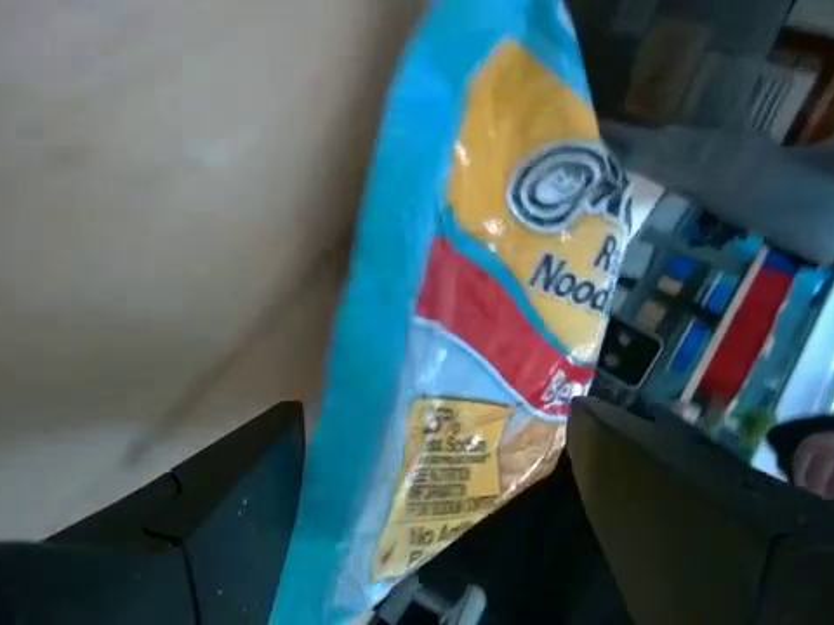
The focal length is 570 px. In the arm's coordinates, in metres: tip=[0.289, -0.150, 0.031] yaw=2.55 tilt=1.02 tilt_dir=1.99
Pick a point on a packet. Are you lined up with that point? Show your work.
Packet: pixel (490, 296)
Spot straight below the gripper: (423, 410)
Offset right in the image ≈ 0.026 m
Offset up in the image ≈ 0.009 m
Image right, in the arm's axes = (cos(yaw), sin(yaw)) = (cos(2.55), sin(2.55)) = (-0.830, 0.558)
Image up, in the arm's axes = (-sin(yaw), cos(yaw)) = (-0.558, -0.830)
Move = offset right * image right + offset up * image up = 0.026 * (-0.830, 0.558) + 0.009 * (-0.558, -0.830) = (-0.027, 0.007) m
Target = tip + move = (0.289, -0.150) + (-0.027, 0.007) = (0.262, -0.143) m
Distance to move = sqrt((-0.027)^2 + 0.007^2) = 0.028 m
Lined up (within 0.02 m)? 0.028 >= 0.02, so no
